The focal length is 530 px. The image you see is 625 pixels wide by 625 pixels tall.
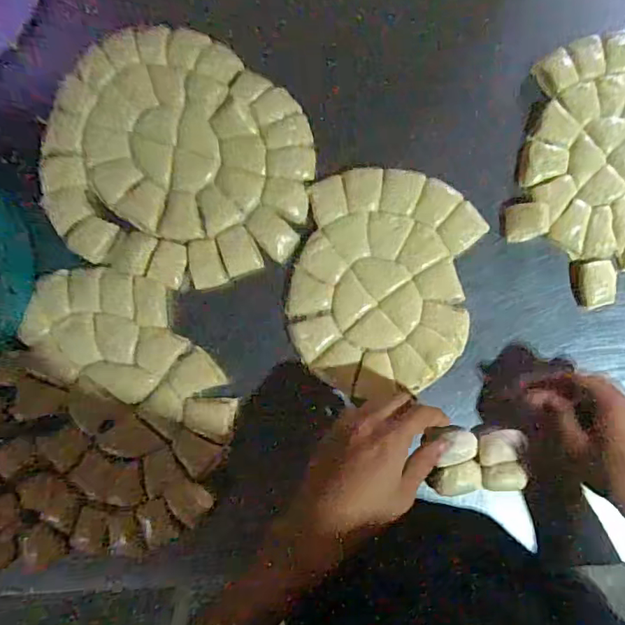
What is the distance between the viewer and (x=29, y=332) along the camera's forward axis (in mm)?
528

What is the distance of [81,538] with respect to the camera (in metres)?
0.503

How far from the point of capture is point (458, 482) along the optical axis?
1.534 ft

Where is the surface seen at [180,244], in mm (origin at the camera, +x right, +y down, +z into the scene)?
(-120, -61, 532)

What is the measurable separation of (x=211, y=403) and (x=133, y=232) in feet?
0.572

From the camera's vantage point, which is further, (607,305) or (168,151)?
(168,151)

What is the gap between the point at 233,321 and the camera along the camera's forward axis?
1.725 ft

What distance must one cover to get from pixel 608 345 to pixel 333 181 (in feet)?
1.012

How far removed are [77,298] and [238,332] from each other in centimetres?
14.9

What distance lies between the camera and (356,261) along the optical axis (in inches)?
20.04

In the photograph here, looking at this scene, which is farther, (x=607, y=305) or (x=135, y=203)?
(x=135, y=203)

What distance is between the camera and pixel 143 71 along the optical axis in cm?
54.9

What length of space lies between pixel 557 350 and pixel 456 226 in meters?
0.154

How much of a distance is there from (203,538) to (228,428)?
0.105m

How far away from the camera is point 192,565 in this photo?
489mm

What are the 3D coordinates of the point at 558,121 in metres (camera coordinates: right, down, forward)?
(0.230, -0.177, 0.495)

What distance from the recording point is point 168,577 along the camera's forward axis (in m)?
0.486

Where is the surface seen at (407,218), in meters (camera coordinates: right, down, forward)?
(0.091, -0.087, 0.507)

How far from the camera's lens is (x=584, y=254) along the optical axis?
1.585ft

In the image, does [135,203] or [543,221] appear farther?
[135,203]

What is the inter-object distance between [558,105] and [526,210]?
100mm
